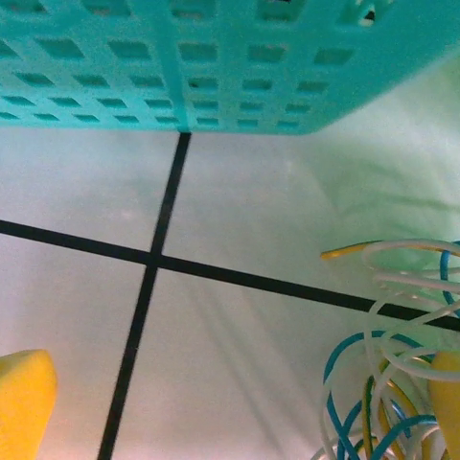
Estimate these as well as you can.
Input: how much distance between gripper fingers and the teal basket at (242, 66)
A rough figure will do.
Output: It measures 0.07 metres.
